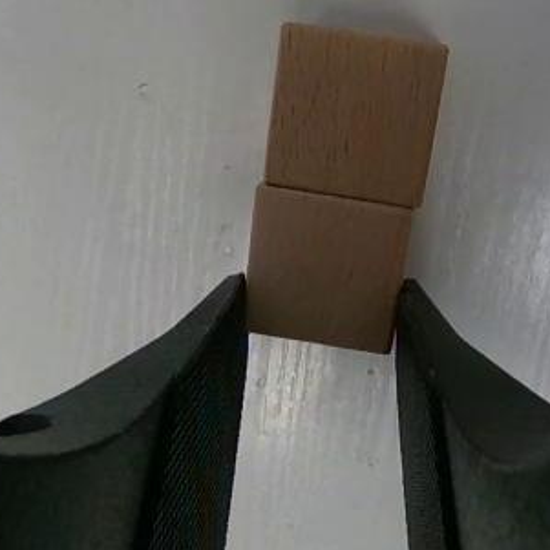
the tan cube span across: 1.1 inches
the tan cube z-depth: 5.3 inches
